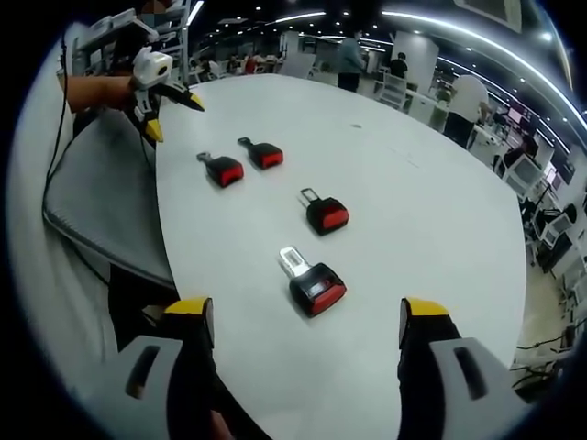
Point [448, 141] appears at a camera distance of 33.7 inches.
In this image, the depth of point [170, 241] is roughly 9.9 inches.
The z-distance from the camera to point [310, 255] is 10.5 inches.
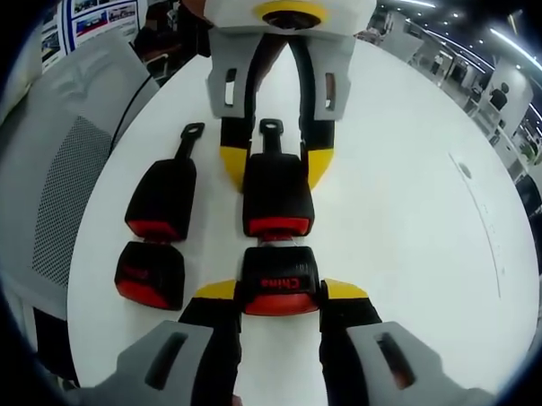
Point [295, 307] appears at a camera distance of 4.2 inches.
In this image, the depth of point [418, 295] is roughly 5.1 inches.
The z-distance from the camera to point [237, 278] is 5.3 inches.
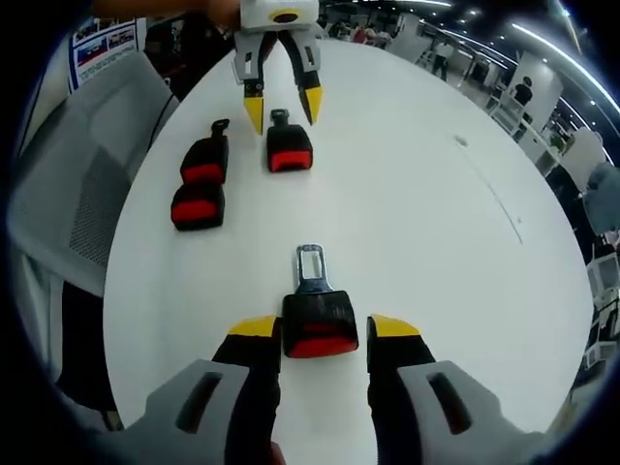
Point [196, 282] appears at a camera distance of 6.2 inches.
In this image, the depth of point [341, 337] is roughly 4.8 inches.
The z-distance from the camera to point [450, 320] is 6.4 inches.
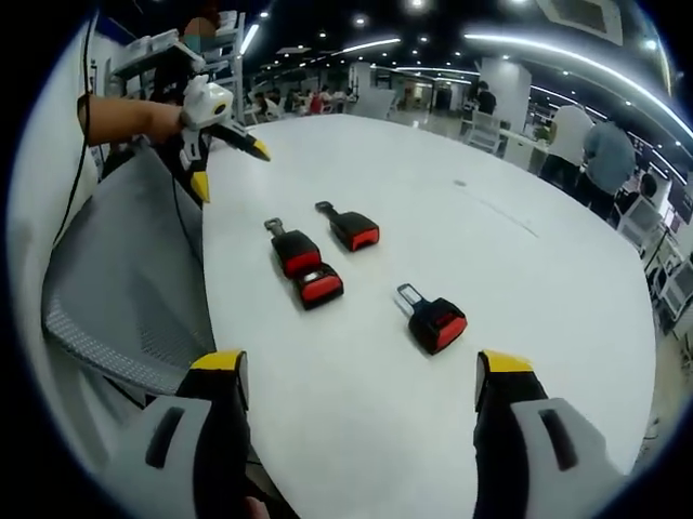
Point [280, 70] appears at a camera distance of 145.9 inches.
In this image, the depth of point [369, 455] is roughly 5.6 inches.
The z-distance from the camera to point [469, 198] is 21.8 inches.
